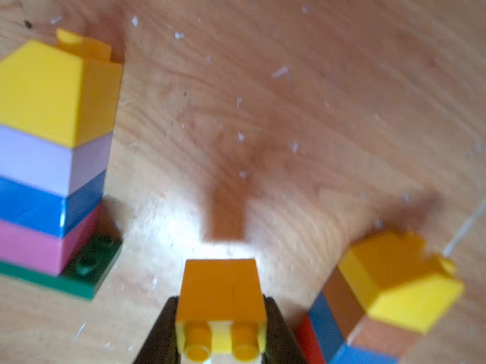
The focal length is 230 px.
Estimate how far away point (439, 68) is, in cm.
9.8
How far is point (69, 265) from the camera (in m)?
0.11
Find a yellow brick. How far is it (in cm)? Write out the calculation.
Pixel: (220, 314)
Opposite edges: (177, 310), (264, 309)
Size in pixels = sqrt((264 - 177)^2 + (310 - 309)^2) = 87 px
Actual size ≈ 3.1 cm
Distance = focal length * actual size / size in pixels = 230 * 3.1 / 87 = 8.2 cm
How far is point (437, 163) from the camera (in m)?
0.11
